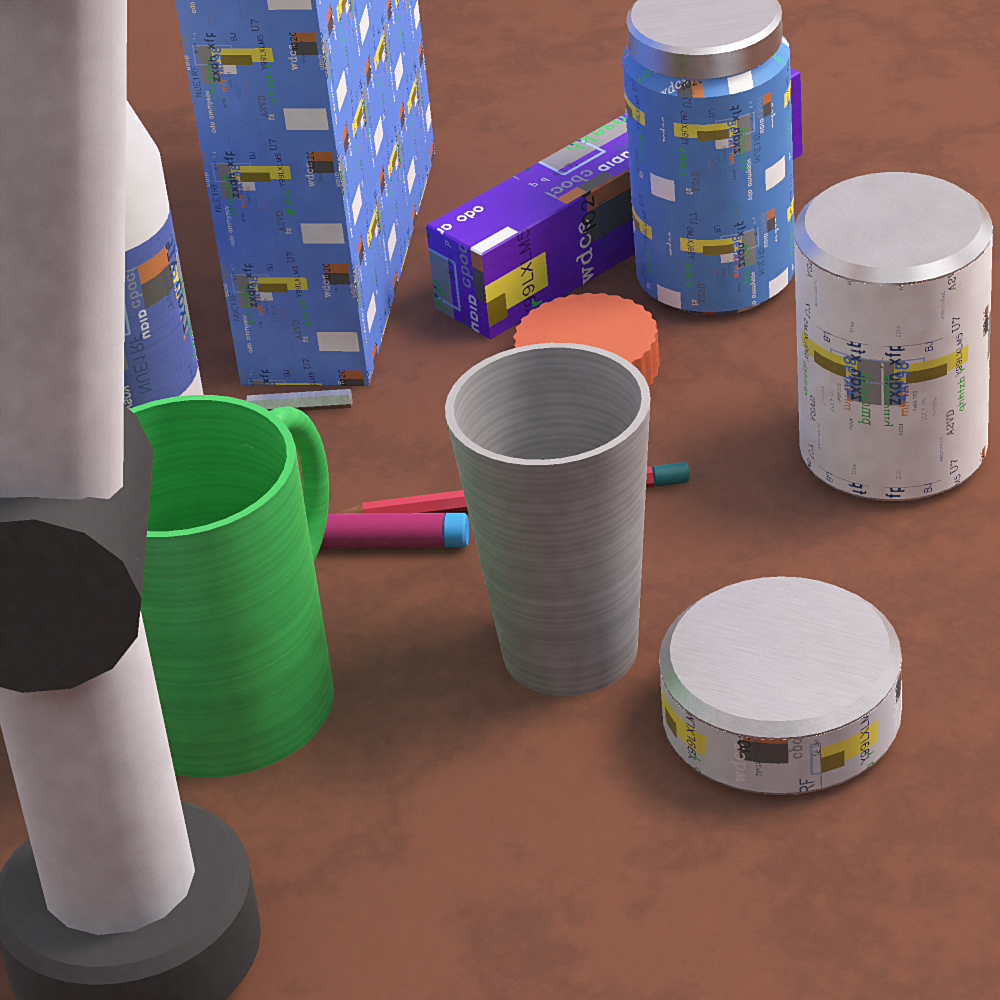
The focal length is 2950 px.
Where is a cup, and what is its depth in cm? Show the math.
Pixel: (557, 509)
Opposite edges: (547, 343), (547, 693)
Apparent size = 693 - 343 = 350 px
Real size ≈ 12.9 cm
Distance = focal length * real size / apparent size = 2950 * 12.9 / 350 = 108.7 cm
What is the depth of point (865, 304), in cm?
108.8
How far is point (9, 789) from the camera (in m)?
1.06
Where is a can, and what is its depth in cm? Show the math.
Pixel: (781, 685)
Opposite edges: (661, 686), (901, 686)
Apparent size = 901 - 661 = 240 px
Real size ≈ 8.3 cm
Distance = focal length * real size / apparent size = 2950 * 8.3 / 240 = 102.0 cm
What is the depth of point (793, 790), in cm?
101.9
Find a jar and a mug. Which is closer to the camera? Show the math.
Jar: at (710, 152), depth ≈ 120.1 cm
Mug: at (235, 581), depth ≈ 100.7 cm
Depths: 100.7 < 120.1
Closer to the camera: mug
